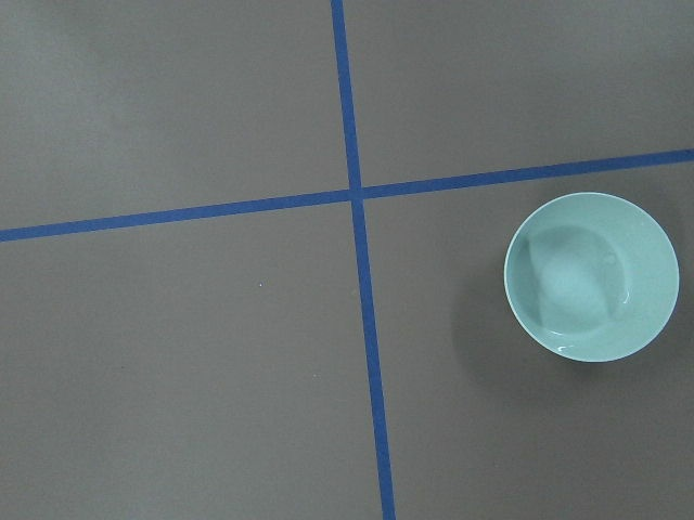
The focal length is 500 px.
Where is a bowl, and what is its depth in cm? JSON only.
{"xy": [591, 271], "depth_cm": 39.9}
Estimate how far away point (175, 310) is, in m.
0.414
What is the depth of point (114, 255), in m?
0.421
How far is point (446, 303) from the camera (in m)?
0.404
